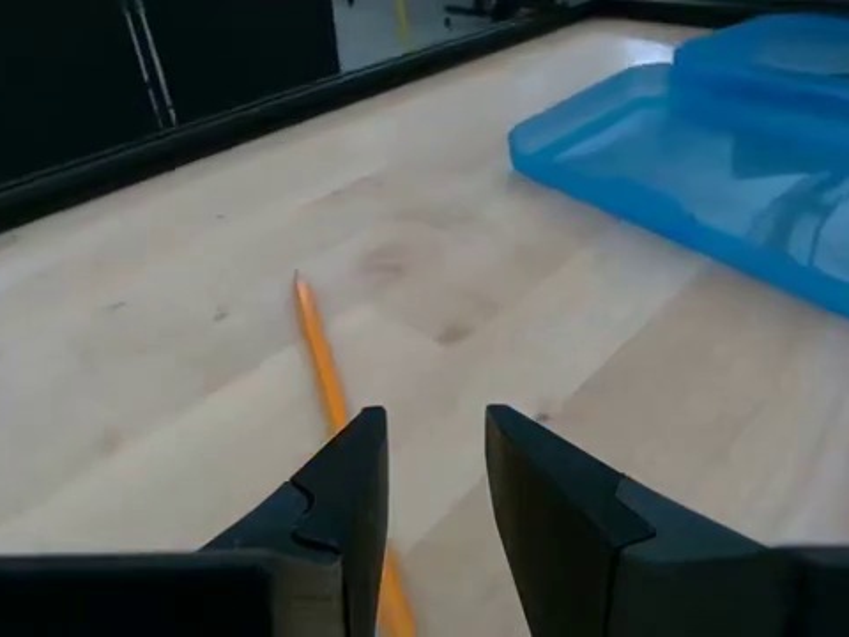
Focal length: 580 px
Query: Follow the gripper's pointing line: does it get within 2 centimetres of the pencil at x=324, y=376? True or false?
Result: false
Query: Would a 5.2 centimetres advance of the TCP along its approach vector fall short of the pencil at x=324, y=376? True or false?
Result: true
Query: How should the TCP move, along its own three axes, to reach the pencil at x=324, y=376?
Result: 3.0 centimetres to the left; 3.4 centimetres down; 9.5 centimetres forward
